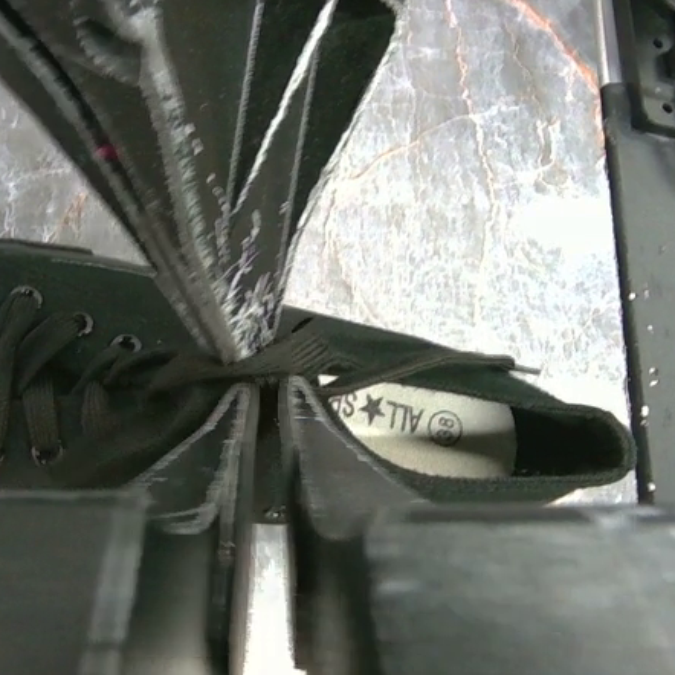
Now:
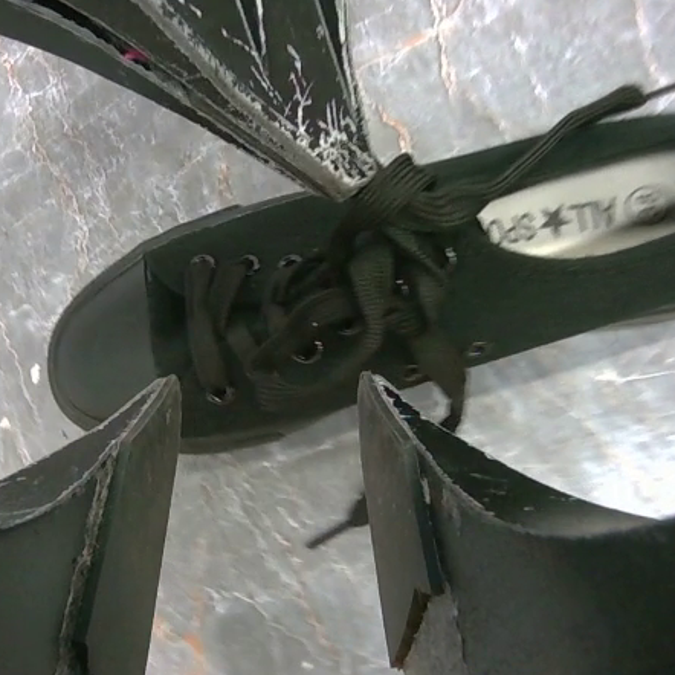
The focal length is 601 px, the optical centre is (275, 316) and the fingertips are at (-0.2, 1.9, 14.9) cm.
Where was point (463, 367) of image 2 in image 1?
[255, 520]
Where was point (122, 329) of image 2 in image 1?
out of view
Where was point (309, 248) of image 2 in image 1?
[152, 337]
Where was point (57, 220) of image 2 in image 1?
out of view
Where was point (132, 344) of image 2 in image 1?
out of view
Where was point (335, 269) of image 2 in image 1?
[183, 382]
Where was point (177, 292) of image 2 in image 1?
out of view
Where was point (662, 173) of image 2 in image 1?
[465, 408]
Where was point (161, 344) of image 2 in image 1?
out of view
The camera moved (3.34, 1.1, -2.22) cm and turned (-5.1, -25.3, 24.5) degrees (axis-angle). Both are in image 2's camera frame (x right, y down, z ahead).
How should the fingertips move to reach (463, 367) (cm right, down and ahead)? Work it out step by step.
In image 1: (255, 520)
Lens distortion: small
Corrected for the turn = (255, 520) rotated by (5.1, 25.3, -24.5) degrees = (611, 412)
Parallax in x = 611 - 463 = 148 px
Pixels from centre = 611 - 275 = 336 px
Depth = (focal length · move right - pixels from centre · move ahead) / parallax = (601 · 3.34 - 336 · (-2.22)) / 148 = (2007.34 - (-745.92)) / 148 = 2753.26 / 148 = 18.6 cm
Right of the camera = (x - centre x) · depth / focal length = (463 - 275) · 18.6 / 601 = 5.8 cm
Down from the camera = (y - centre y) · depth / focal length = (367 - 316) · 18.6 / 601 = 1.6 cm
From the fingertips = (right, down, depth) - fingertips = (5.8, 1.6, 18.6) - (-0.2, 1.9, 14.9) = (6.0, -0.3, 3.7) cm
Would the fingertips close on that exact spot? no
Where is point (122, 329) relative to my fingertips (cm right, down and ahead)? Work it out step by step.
In image 1: out of view, so can't triangulate
Depth ≈ 21.1 cm
Right of the camera = (x - centre x) · depth / focal length = (122 - 275) · 21.1 / 601 = -5.4 cm
Down from the camera = (y - centre y) · depth / focal length = (329 - 316) · 21.1 / 601 = 0.5 cm
From the fingertips = (right, down, depth) - fingertips = (-5.4, 0.5, 21.1) - (-0.2, 1.9, 14.9) = (-5.2, -1.4, 6.2) cm
Would the fingertips close on that exact spot? no
